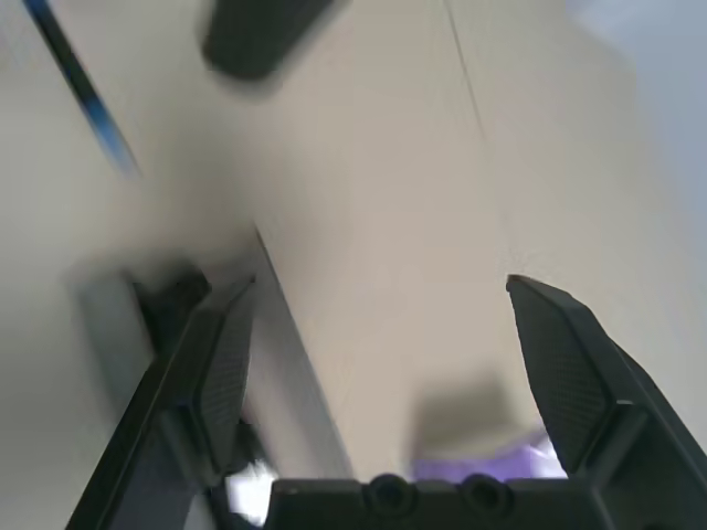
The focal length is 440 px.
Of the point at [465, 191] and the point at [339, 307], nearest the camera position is the point at [339, 307].
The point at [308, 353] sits 28 cm from the camera.
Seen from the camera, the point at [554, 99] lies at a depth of 59 cm.
